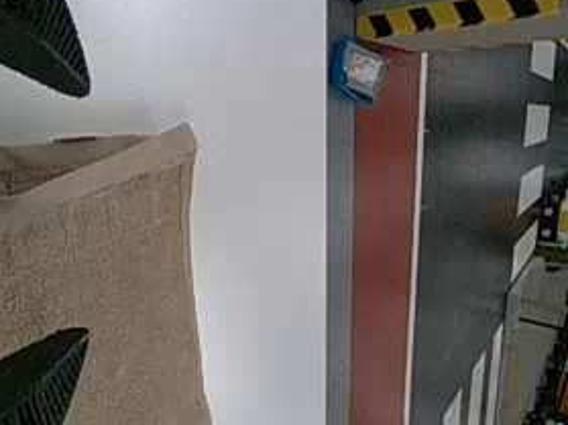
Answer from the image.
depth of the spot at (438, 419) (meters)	4.1
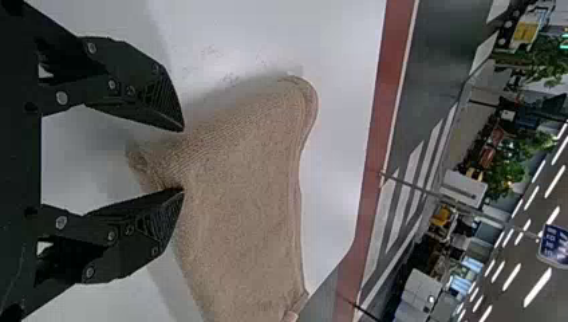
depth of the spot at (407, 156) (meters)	4.3
